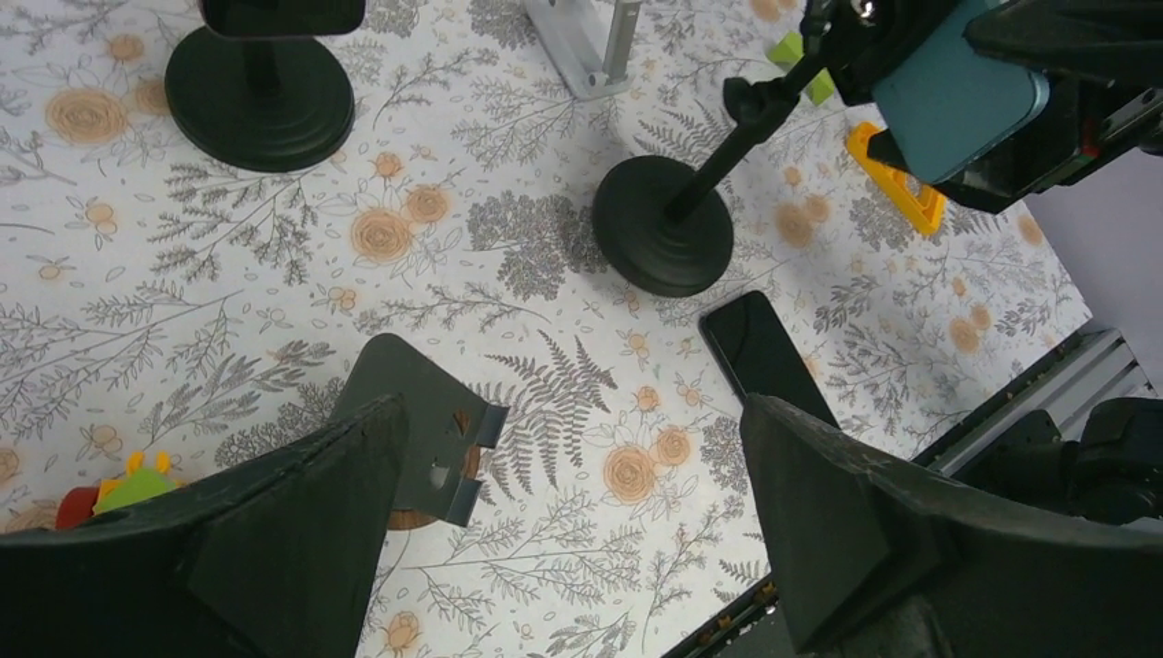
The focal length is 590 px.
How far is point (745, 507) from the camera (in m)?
0.44
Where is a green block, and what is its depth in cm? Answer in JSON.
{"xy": [781, 54], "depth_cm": 60.2}
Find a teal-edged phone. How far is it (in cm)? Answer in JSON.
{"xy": [959, 99], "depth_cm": 26.6}
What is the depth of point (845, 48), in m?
0.28
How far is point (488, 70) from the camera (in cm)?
47.5
